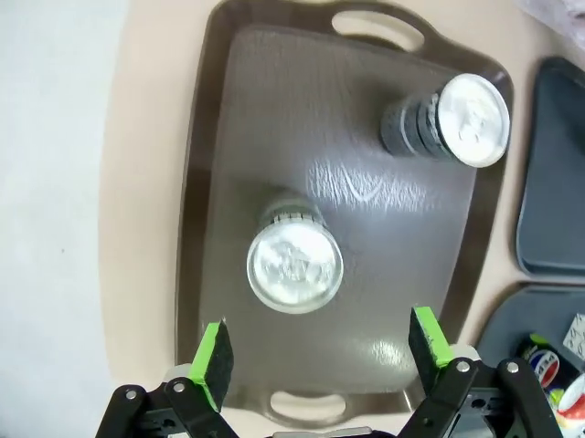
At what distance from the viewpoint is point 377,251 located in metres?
0.30

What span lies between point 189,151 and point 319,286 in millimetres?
149

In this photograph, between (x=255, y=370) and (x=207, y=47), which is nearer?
(x=207, y=47)

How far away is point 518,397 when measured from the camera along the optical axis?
0.225 ft

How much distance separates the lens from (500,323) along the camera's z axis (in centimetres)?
33.8

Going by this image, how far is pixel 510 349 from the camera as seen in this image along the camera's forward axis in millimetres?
351

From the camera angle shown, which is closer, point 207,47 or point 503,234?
point 207,47

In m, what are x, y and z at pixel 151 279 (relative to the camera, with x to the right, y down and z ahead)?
(-0.138, 0.055, 0.302)

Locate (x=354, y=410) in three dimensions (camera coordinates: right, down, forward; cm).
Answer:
(7.1, 21.5, 33.6)

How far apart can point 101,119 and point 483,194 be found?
374 mm

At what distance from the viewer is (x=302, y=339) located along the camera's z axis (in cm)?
32.2

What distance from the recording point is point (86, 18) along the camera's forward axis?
0.24 m

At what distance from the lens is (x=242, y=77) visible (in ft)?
0.85

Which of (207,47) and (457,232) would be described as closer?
(207,47)

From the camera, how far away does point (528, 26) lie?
259 mm

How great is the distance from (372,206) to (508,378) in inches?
8.84

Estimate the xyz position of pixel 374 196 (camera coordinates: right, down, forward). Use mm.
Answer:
(73, -24, 291)

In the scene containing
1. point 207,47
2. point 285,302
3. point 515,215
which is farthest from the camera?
point 515,215

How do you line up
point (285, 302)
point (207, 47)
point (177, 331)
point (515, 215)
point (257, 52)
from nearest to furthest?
point (285, 302) < point (207, 47) < point (257, 52) < point (177, 331) < point (515, 215)

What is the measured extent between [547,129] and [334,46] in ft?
0.85

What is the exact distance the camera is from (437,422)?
0.07 m

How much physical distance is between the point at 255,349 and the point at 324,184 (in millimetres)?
180

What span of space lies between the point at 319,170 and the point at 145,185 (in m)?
0.16
